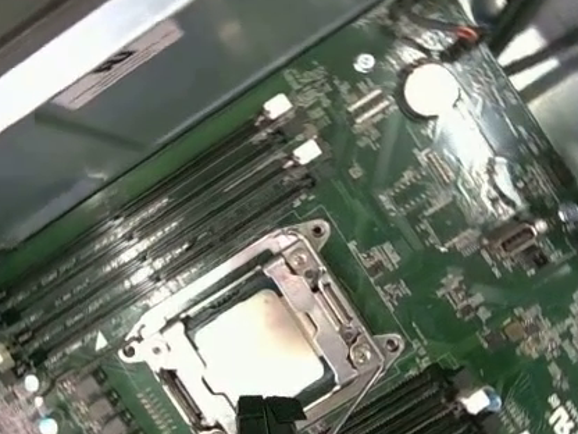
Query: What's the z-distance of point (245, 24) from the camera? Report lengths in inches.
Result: 5.7 inches
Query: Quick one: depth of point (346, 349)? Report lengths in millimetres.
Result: 228 millimetres
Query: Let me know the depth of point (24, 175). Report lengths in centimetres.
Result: 14.9 centimetres
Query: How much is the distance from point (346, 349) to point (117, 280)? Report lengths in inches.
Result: 3.9 inches
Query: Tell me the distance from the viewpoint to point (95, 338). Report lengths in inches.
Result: 9.1 inches
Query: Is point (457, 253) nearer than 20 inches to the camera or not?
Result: yes
